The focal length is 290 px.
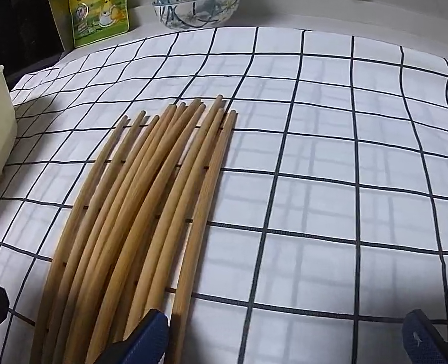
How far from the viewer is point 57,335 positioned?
0.119 meters

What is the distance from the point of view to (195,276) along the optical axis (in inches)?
5.17

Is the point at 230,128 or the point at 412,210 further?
the point at 230,128

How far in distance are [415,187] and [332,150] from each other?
0.188 feet

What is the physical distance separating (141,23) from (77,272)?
46.7cm

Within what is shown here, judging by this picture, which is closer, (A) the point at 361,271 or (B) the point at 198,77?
(A) the point at 361,271

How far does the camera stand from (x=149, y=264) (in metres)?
0.135

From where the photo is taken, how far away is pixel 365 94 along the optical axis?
21.8 centimetres

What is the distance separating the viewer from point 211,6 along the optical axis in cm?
30.9

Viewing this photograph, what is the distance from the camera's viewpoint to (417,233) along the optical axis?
12.6 cm

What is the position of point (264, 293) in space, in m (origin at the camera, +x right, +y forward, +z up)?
(0.017, 0.121, -0.049)

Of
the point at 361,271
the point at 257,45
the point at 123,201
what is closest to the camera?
the point at 361,271

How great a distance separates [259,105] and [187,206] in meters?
0.103

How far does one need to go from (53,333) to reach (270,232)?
12.8 cm

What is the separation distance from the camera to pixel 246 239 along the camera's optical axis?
14.1 cm

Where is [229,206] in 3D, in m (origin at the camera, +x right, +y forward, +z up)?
(0.003, 0.156, -0.013)

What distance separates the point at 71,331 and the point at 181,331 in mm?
60

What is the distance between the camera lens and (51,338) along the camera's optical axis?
0.385 ft

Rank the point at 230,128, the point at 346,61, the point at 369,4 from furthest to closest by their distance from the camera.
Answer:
the point at 369,4 → the point at 346,61 → the point at 230,128

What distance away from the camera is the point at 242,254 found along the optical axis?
0.445ft

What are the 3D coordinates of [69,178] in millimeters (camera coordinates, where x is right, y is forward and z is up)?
(-116, 197, 8)

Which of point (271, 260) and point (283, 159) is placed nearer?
point (271, 260)

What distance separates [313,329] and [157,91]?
0.231 metres
